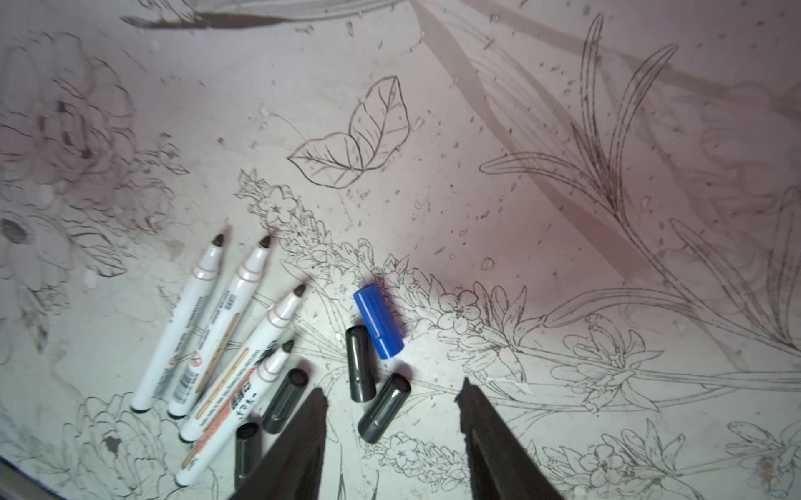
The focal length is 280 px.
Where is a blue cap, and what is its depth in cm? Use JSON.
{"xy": [374, 309], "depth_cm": 13.9}
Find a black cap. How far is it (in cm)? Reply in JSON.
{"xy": [293, 386], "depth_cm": 15.5}
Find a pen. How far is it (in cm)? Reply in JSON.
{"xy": [196, 292], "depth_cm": 15.5}
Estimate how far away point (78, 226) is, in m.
0.179
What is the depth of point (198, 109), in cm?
15.2
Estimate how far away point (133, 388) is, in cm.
19.1
